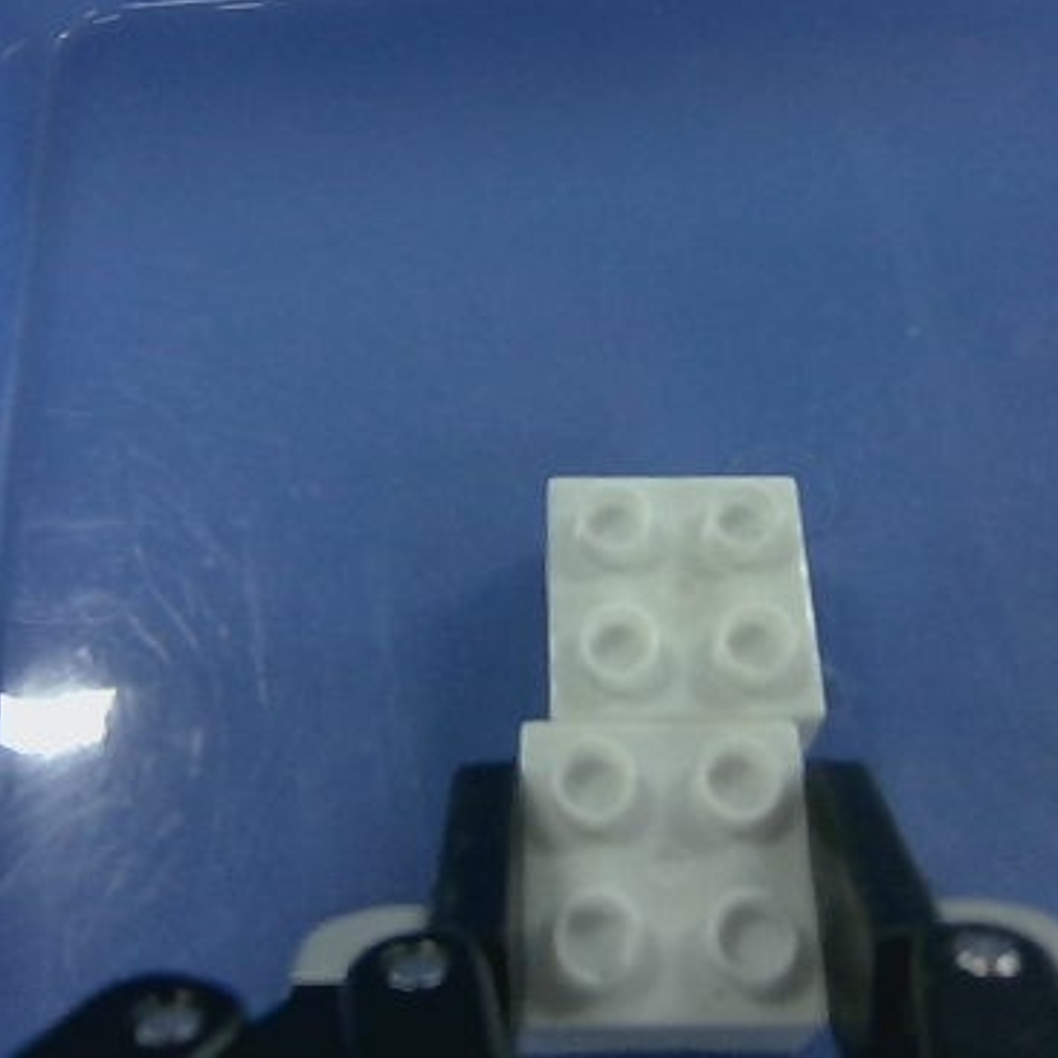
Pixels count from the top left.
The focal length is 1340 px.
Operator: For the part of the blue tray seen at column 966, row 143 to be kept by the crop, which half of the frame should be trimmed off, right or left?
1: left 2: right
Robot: 1
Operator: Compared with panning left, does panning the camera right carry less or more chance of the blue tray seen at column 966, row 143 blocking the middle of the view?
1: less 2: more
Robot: 2
